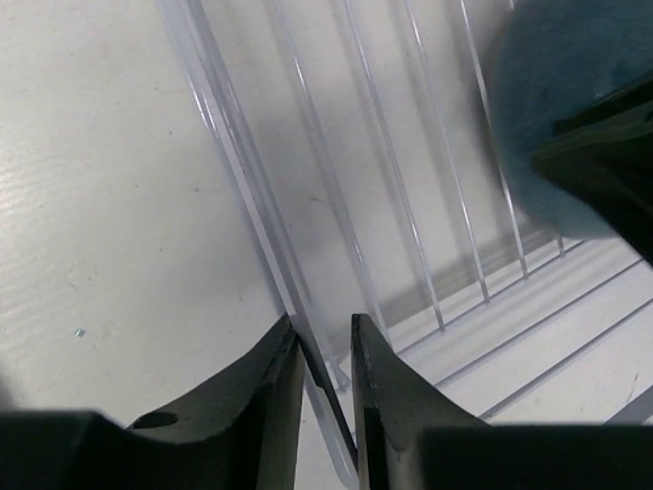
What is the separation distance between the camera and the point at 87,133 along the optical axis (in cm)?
20.4

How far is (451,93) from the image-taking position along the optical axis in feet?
0.874

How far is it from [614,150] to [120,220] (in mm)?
184

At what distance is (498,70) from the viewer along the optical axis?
0.247 metres

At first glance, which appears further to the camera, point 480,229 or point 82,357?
point 480,229

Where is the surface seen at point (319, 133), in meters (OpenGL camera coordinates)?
(-0.003, 0.052, -0.241)

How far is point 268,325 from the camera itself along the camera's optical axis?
0.788 feet

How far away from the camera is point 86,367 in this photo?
21.1 cm

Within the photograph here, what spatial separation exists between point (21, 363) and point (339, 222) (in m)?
0.145

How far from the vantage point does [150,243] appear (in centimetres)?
21.7

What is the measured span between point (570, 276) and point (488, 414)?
10.0 centimetres

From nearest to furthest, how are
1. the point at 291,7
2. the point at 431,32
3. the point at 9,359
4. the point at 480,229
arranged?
1. the point at 9,359
2. the point at 291,7
3. the point at 431,32
4. the point at 480,229

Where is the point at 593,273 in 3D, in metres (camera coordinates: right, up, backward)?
(0.171, -0.018, -0.321)

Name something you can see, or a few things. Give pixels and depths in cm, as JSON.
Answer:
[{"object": "dish rack", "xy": [364, 139], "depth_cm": 25.0}]

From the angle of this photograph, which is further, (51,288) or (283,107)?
(283,107)

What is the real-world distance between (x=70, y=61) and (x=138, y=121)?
0.103ft

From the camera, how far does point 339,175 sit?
24.7cm

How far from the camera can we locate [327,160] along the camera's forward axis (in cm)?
24.4
